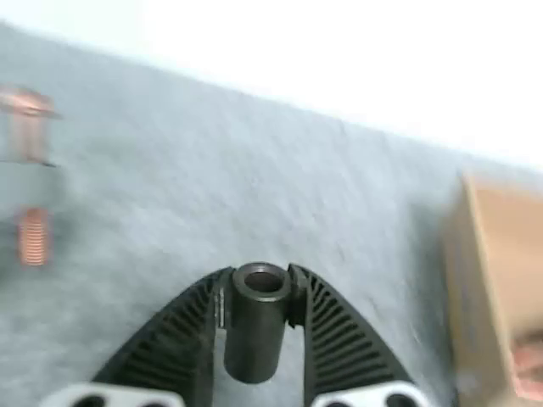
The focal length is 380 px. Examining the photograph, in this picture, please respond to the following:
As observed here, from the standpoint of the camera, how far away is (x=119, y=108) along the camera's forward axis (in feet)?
1.183

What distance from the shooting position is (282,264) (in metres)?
0.241

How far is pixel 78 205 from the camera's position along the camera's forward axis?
26.4 centimetres

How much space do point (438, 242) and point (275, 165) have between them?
0.138m

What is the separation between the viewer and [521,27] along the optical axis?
341 mm

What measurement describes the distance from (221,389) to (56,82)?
1.161 feet

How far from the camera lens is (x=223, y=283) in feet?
0.378

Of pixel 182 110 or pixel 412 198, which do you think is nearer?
pixel 412 198

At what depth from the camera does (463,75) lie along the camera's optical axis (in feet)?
1.251

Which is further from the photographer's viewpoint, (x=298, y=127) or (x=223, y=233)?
(x=298, y=127)

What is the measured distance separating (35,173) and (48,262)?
0.314ft

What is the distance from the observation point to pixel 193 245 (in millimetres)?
247

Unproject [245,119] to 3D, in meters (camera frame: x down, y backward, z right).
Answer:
(-0.081, -0.365, -0.034)

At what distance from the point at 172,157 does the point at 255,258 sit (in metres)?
0.124

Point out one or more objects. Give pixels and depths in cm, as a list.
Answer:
- dark metal sleeve (257, 331): 11.5 cm

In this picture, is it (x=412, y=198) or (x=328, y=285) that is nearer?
(x=328, y=285)

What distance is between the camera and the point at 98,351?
0.193m

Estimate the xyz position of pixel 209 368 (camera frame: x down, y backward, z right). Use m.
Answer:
(0.039, -0.090, -0.017)
